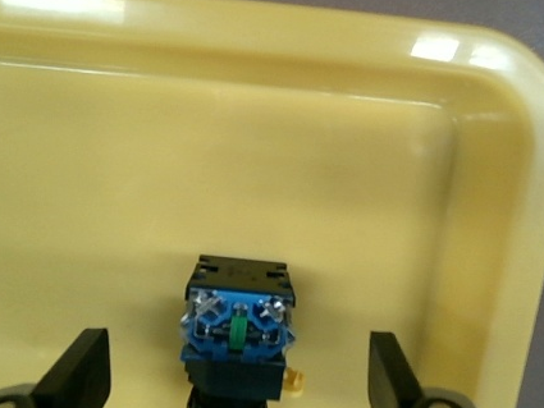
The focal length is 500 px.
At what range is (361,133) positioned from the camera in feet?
0.567

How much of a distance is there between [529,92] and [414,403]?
93 millimetres

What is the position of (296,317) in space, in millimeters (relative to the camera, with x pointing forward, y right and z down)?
(192, 9, 43)

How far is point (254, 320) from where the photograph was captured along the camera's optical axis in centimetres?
15.9

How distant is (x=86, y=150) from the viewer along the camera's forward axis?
17.1cm

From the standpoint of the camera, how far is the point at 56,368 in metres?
0.130

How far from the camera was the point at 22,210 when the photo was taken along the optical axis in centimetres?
17.7

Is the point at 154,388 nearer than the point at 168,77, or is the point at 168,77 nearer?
the point at 168,77

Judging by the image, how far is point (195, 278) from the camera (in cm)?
16.7

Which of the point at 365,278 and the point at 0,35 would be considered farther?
the point at 365,278

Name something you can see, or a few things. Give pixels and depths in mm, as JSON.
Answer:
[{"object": "yellow button", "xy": [238, 338], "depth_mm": 160}]

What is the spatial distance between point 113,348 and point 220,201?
71 millimetres

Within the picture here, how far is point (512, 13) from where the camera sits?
164 mm

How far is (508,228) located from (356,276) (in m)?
0.057

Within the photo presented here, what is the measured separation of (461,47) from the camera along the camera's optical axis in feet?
0.455

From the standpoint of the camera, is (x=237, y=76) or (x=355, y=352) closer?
(x=237, y=76)

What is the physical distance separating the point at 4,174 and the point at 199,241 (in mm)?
72

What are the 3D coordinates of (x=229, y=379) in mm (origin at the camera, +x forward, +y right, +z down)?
(163, -13, 56)
